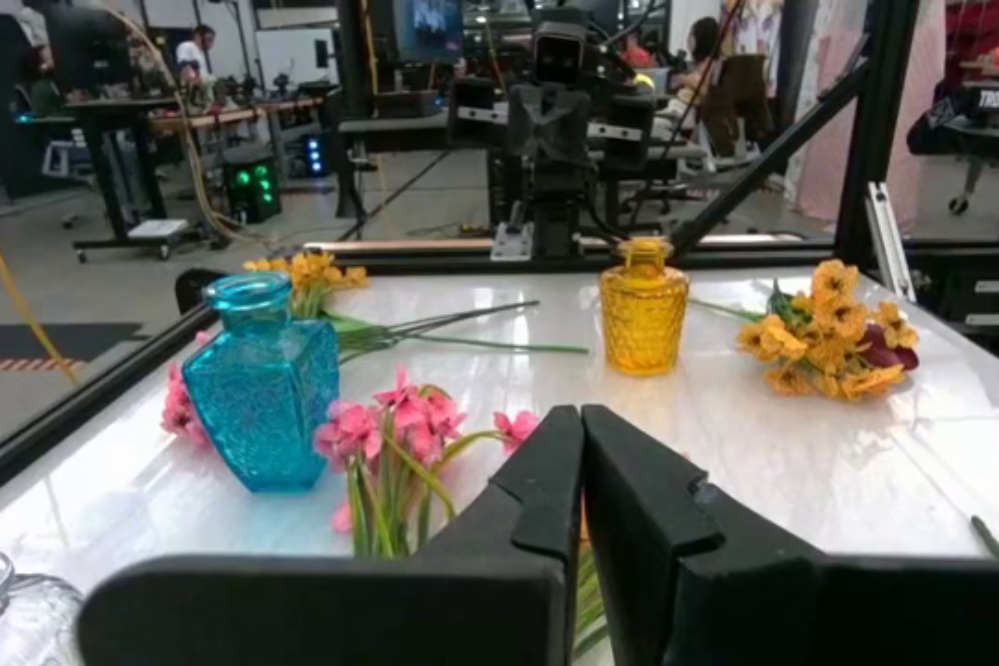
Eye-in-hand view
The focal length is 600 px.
**Question:** To get the tool pointing straight at the green stem at (983, 530), which way do I go and by how much?
A: right by 9 in; down by 6 in
B: right by 9 in; up by 6 in
C: left by 9 in; down by 6 in
D: left by 9 in; up by 6 in
**Answer:** A: right by 9 in; down by 6 in

**Question:** How far past the fingertips, in the pointing direction, is the round yellow vase at (644, 287)?
A: 27 in
B: 7 in
C: 14 in
**Answer:** C: 14 in

**Question:** From the jaws, how far left or right is the small blue vase at (263, 376)?
A: left by 6 in
B: right by 6 in
**Answer:** A: left by 6 in

**Question:** Forward distance along the tool axis, fingertips to the green stem at (983, 530)?
A: 9 in
B: 7 in
**Answer:** B: 7 in

